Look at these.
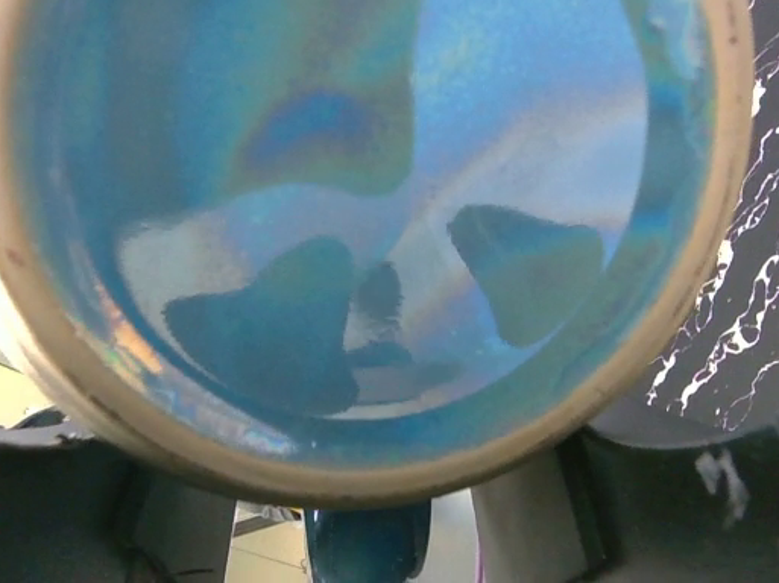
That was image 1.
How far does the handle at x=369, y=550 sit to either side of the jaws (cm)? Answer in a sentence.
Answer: It comes to 0.3 centimeters right.
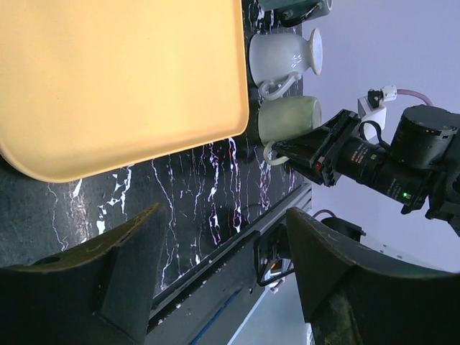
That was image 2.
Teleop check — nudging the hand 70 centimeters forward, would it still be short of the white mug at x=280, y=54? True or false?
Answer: false
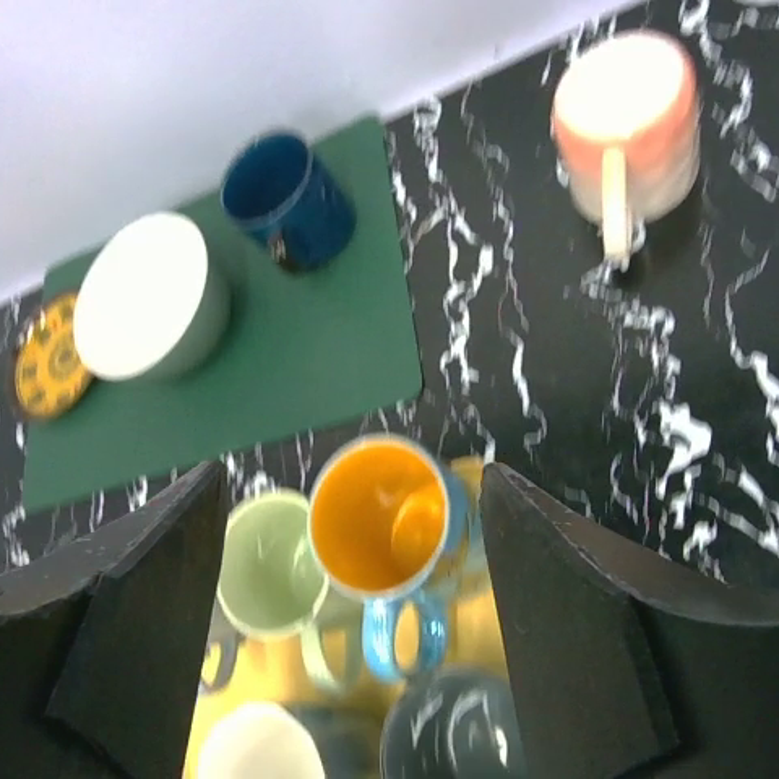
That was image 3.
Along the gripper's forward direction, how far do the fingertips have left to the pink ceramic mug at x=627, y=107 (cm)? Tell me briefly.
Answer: 29.3 centimeters from the fingertips.
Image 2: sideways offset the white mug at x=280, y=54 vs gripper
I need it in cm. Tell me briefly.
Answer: Roughly 7.3 centimeters right for the white mug at x=280, y=54.
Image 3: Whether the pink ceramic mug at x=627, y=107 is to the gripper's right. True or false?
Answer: true
